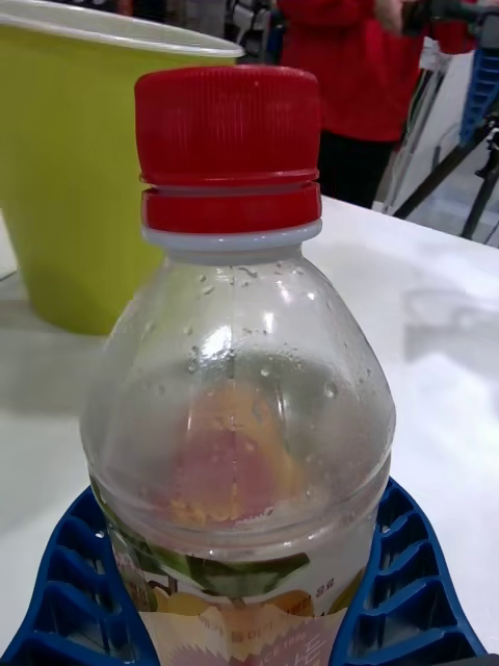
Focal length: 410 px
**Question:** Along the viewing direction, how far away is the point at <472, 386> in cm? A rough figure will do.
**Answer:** 40

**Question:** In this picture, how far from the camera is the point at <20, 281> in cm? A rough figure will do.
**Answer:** 41

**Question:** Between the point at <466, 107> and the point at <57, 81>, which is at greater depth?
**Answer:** point at <466, 107>

